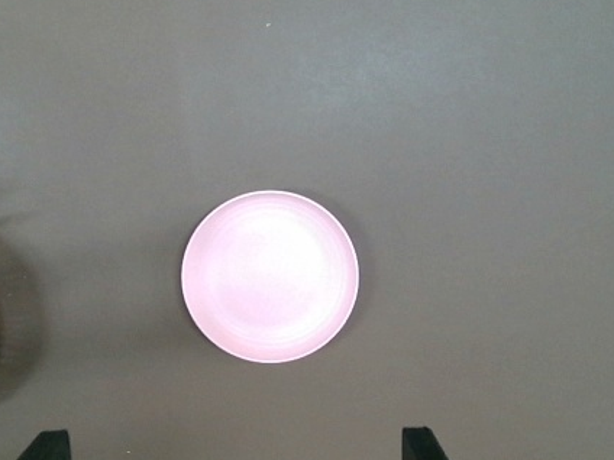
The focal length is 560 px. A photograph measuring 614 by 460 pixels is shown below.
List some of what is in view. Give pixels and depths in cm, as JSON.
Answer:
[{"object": "pink plate", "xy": [270, 277], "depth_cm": 63.7}]

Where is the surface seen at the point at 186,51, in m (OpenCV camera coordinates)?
(-0.131, -0.194, 0.602)

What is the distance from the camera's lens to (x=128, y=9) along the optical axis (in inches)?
23.28

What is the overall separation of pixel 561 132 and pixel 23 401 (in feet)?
2.295

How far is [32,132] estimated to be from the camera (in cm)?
60.5

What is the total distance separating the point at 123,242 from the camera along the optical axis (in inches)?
24.81

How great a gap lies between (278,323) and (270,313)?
16 mm

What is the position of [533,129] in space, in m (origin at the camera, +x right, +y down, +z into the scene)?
(0.251, -0.112, 0.636)

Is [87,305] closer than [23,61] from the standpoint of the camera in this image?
No

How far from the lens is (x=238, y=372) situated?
662mm

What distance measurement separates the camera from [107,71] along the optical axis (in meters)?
0.600

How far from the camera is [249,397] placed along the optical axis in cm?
66.7

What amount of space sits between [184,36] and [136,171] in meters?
0.156

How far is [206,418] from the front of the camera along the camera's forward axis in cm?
66.8

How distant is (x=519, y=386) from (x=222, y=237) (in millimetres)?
397

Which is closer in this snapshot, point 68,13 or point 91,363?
point 68,13

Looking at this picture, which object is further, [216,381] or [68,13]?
[216,381]

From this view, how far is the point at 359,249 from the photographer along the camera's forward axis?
646 millimetres
